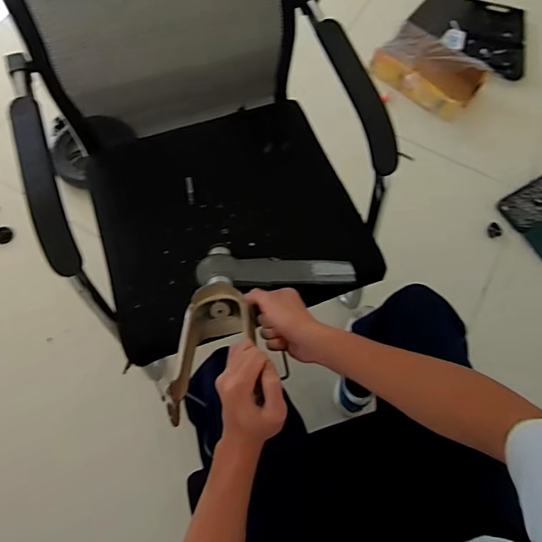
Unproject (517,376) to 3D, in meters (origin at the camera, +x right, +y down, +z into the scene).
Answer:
(0.733, 0.314, 1.290)

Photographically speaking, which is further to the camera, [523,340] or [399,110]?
[399,110]

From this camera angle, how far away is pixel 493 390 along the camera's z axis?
429 mm

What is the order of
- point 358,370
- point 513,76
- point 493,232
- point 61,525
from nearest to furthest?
point 358,370
point 61,525
point 493,232
point 513,76

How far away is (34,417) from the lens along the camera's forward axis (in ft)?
3.663

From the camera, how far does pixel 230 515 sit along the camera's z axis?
0.461 m

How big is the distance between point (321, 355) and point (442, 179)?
3.288 feet

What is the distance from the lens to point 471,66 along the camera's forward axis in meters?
1.444

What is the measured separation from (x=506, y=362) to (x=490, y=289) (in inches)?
8.78

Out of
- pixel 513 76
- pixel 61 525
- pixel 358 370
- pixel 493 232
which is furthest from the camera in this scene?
pixel 513 76

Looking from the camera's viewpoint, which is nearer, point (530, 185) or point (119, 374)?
point (119, 374)

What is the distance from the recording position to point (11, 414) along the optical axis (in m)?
1.109

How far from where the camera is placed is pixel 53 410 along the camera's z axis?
44.62 inches

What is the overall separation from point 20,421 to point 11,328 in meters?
0.243

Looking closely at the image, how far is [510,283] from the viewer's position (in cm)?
132.0

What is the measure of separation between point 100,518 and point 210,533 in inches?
31.84

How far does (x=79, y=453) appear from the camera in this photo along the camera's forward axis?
1128 mm

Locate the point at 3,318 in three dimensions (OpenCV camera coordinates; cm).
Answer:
(-72.3, 12.9, 117.3)

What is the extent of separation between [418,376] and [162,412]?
91.2 centimetres

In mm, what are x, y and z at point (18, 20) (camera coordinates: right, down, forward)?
(-370, -366, 635)

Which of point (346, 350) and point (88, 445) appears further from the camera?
point (88, 445)

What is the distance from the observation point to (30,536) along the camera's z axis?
103.5 cm

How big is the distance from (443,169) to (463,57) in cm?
45.2
